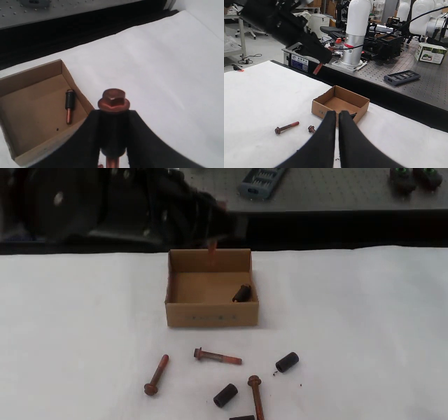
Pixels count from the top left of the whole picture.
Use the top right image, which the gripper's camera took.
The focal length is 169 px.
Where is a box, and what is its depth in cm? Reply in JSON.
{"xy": [341, 103], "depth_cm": 66.9}
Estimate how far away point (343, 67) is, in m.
0.82
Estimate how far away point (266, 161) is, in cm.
41.6
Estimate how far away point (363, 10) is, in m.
0.72
